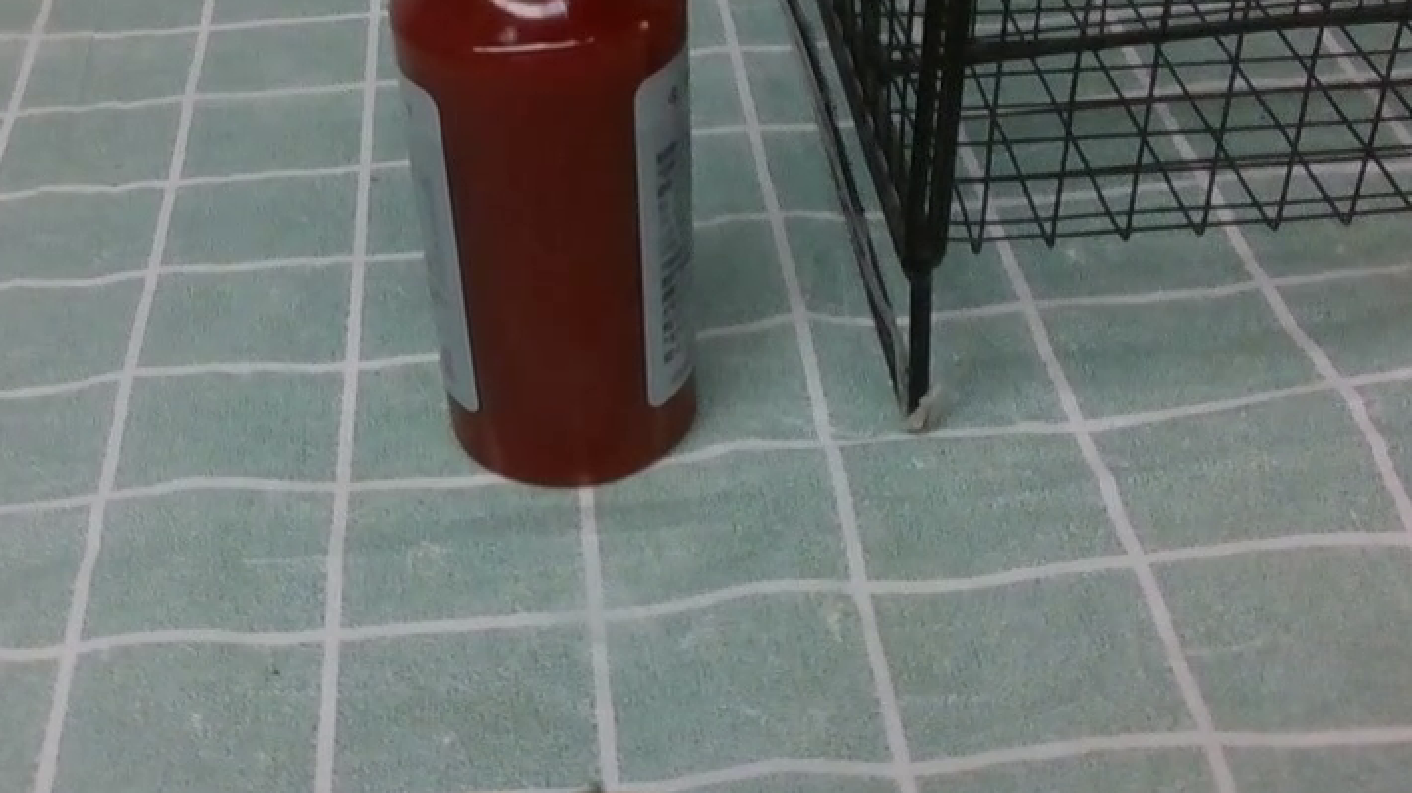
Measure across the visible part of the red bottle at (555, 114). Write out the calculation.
Actual size ≈ 5.0 cm
Edges: (406, 118), (689, 112)
Size in pixels = sqrt((689 - 406)^2 + (118 - 112)^2) = 283 px
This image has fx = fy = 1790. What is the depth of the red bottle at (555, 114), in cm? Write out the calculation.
Distance = focal length * actual size / size in pixels = 1790 * 5.0 / 283 = 31.6 cm
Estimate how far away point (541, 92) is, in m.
0.299
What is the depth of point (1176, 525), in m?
0.341
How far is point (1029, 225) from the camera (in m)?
0.414
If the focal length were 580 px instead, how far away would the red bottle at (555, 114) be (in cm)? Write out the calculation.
Distance = focal length * actual size / size in pixels = 580 * 5.0 / 283 = 10.2 cm
